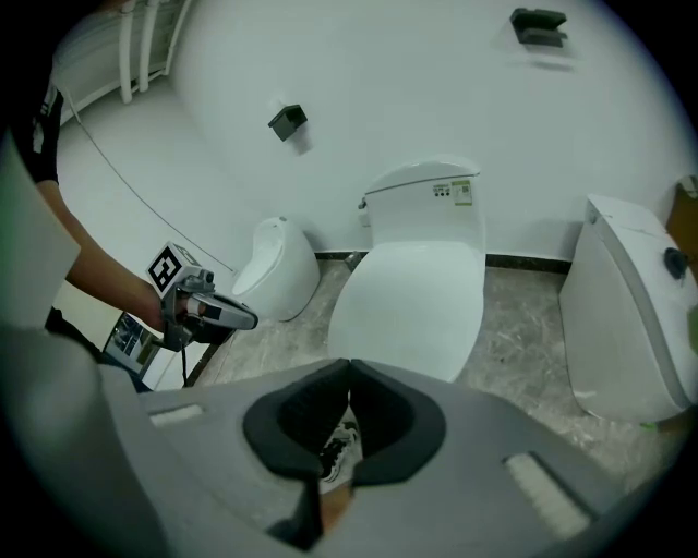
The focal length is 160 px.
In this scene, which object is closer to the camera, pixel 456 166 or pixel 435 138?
pixel 456 166

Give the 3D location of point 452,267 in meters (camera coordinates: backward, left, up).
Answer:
(-0.378, -0.257, 0.026)

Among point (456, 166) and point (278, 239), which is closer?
point (456, 166)

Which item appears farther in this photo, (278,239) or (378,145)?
(278,239)

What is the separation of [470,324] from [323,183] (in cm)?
105.0

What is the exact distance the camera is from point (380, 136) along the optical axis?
60.6 centimetres

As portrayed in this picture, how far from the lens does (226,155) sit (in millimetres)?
1086

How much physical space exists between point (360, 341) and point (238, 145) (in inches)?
64.48

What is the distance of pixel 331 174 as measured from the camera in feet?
2.889

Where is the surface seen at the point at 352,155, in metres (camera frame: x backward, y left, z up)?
(-0.733, -0.013, 0.631)

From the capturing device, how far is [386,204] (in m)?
0.529

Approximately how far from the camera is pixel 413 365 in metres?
0.276

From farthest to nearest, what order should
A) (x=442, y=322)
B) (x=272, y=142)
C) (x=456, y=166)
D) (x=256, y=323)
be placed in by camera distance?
(x=272, y=142)
(x=456, y=166)
(x=442, y=322)
(x=256, y=323)

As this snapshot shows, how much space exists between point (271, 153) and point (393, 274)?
3.896ft

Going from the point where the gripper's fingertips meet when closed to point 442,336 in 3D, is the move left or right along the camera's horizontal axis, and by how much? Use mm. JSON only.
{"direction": "right", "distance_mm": 185}

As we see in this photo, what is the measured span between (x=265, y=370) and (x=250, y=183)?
1557 mm

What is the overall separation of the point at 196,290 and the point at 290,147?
104.9cm

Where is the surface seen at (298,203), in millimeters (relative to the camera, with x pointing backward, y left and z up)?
(-1193, 407, 585)

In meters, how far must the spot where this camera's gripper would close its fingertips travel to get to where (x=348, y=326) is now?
0.298

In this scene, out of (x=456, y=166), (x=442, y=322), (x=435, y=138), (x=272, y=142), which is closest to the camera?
(x=442, y=322)

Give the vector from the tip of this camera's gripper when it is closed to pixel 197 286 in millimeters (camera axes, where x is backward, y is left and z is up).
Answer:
(-106, 242, 40)

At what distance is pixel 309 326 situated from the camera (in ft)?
3.492

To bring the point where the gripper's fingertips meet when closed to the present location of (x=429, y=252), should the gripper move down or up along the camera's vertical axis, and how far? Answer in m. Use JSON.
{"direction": "up", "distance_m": 0.127}

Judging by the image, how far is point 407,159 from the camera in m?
0.635

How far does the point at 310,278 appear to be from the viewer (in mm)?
1243

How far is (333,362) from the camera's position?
0.340 ft

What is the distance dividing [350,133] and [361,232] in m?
0.621
